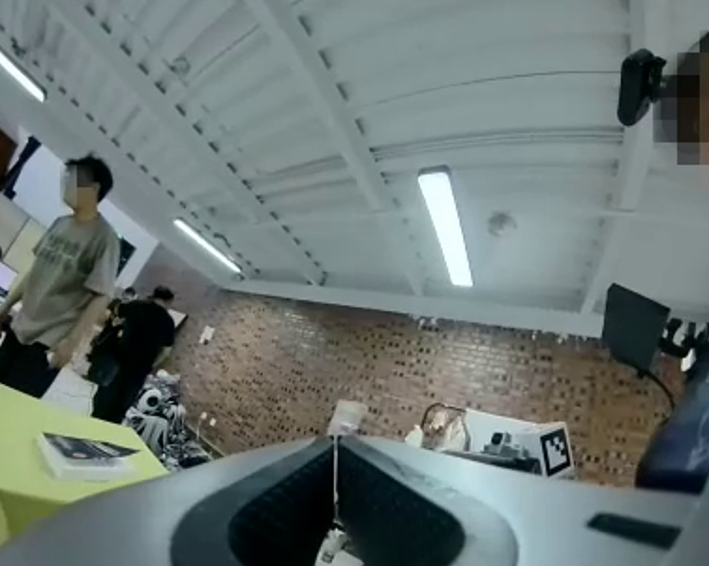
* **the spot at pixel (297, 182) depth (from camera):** 262 centimeters
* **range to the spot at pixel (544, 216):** 199 centimeters
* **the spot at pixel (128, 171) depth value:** 303 centimeters
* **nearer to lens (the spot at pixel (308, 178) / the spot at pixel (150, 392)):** The spot at pixel (308, 178)
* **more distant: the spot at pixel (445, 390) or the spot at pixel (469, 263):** The spot at pixel (445, 390)
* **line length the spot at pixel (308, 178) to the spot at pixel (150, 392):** 378 centimeters
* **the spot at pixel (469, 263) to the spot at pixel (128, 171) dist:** 425 centimeters
